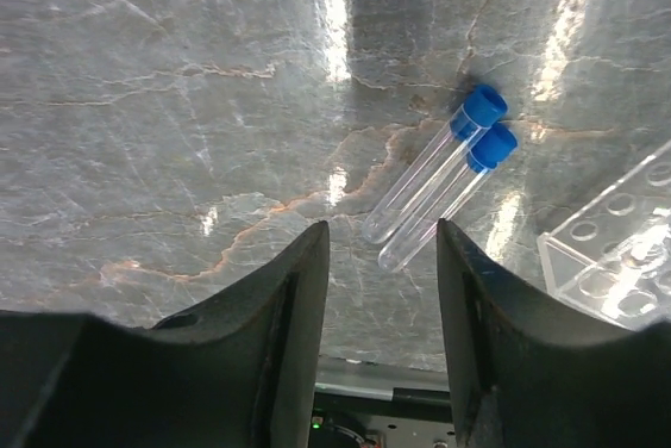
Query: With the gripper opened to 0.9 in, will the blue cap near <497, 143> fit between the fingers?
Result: Yep
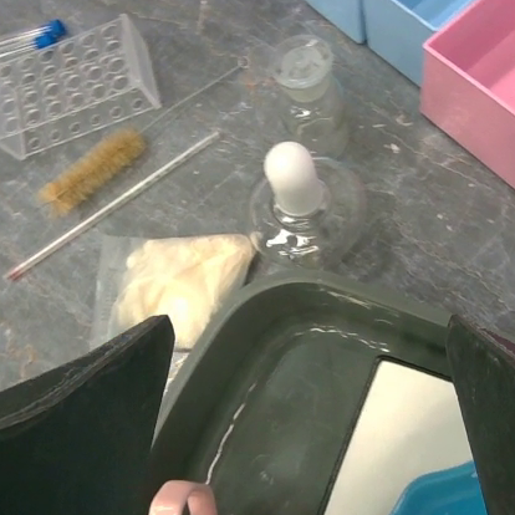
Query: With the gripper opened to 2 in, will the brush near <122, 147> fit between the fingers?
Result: Yep
